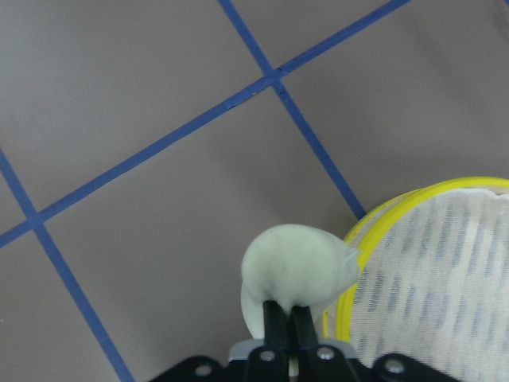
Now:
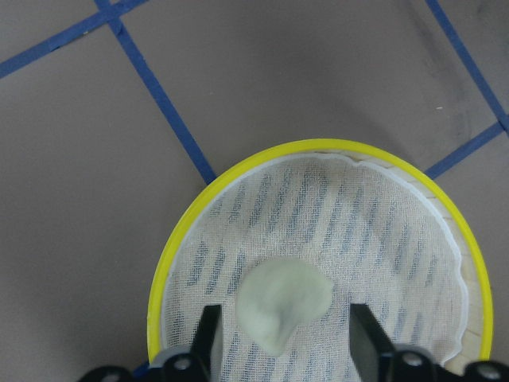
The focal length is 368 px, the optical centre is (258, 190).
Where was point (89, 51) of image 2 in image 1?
[257, 108]
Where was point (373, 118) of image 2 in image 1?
[500, 155]
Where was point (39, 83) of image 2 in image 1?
[219, 136]
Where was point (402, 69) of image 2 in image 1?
out of view
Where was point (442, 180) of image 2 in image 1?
out of view
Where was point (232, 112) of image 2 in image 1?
[375, 154]
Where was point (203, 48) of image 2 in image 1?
[348, 102]
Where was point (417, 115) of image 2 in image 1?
out of view
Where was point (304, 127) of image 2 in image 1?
[438, 165]
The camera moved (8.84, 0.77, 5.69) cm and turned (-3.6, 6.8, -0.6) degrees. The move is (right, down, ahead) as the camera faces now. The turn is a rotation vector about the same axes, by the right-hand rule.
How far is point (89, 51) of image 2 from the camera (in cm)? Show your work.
In image 1: (257, 108)
Lens distortion: small
Corrected for the turn = (257, 108) rotated by (3.6, -6.8, 0.6) degrees = (214, 82)
Shift in x = 214 − 89 = 125 px
Pixels from centre = 214 − 258 = -44 px
Depth = (focal length × move right − pixels from centre × move ahead) ÷ shift = (368 × 8.84 − (-44) × 5.69) ÷ 125 = (3253.12 − (-250.36)) ÷ 125 = 3503.48 ÷ 125 = 28.0 cm
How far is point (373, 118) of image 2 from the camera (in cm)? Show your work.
In image 1: (500, 155)
Lens distortion: small
Corrected for the turn = (500, 155) rotated by (3.6, -6.8, 0.6) degrees = (444, 137)
Shift in x = 444 − 373 = 71 px
Pixels from centre = 444 − 258 = 186 px
Depth = (focal length × move right − pixels from centre × move ahead) ÷ shift = (368 × 8.84 − 186 × 5.69) ÷ 71 = (3253.12 − 1058.34) ÷ 71 = 2194.78 ÷ 71 = 30.9 cm
